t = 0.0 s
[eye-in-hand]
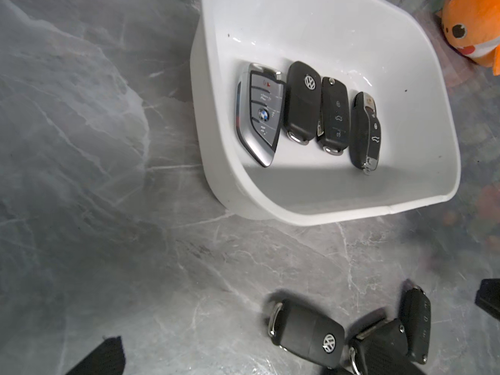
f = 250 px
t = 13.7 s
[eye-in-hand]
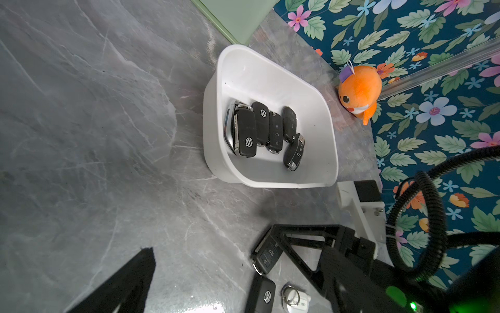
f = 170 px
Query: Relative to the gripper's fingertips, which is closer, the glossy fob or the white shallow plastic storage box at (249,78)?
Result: glossy fob
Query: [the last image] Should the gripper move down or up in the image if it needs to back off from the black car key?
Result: down
